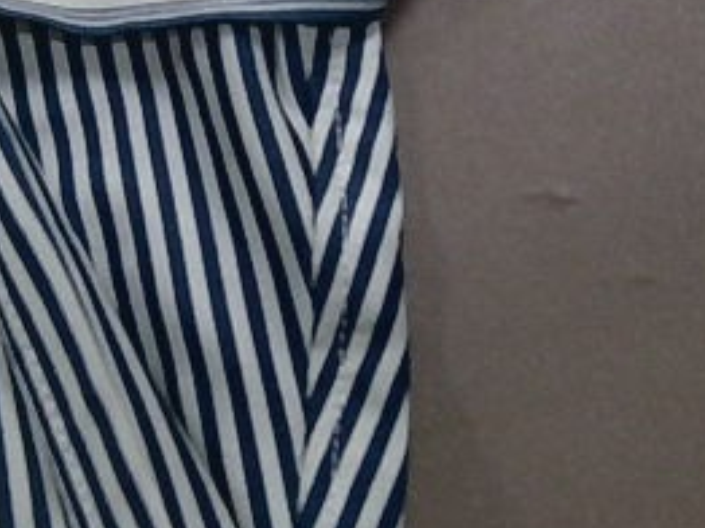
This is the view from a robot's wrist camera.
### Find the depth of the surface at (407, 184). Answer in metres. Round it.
0.23

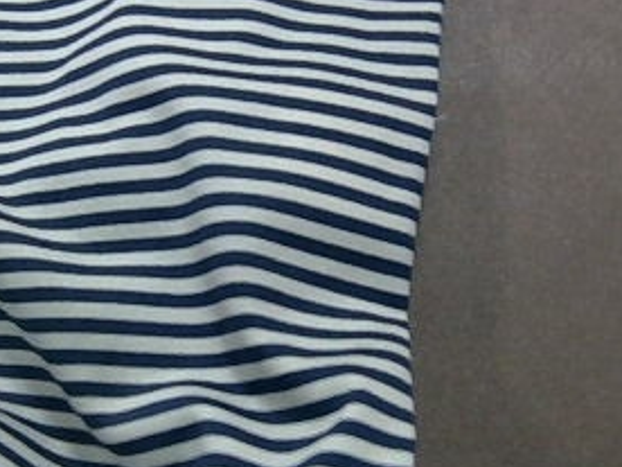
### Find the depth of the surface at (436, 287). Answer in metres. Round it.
0.22

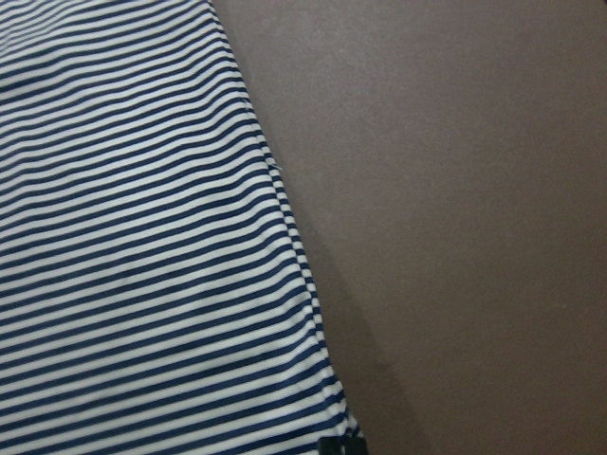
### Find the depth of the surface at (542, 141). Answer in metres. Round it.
0.20

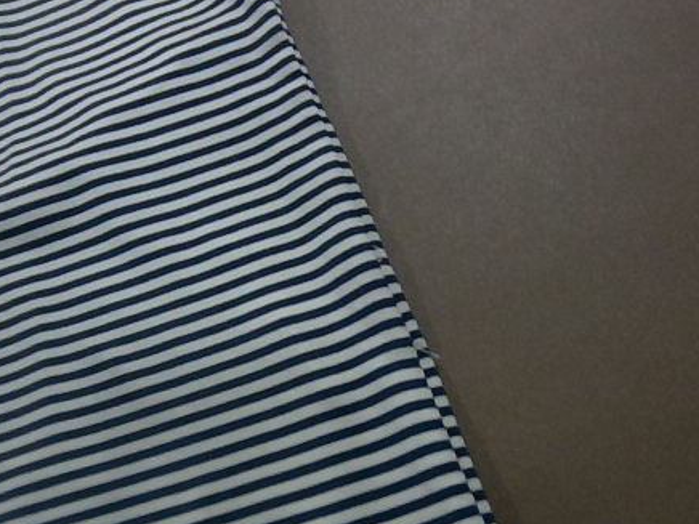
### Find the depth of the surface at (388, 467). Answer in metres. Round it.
0.21

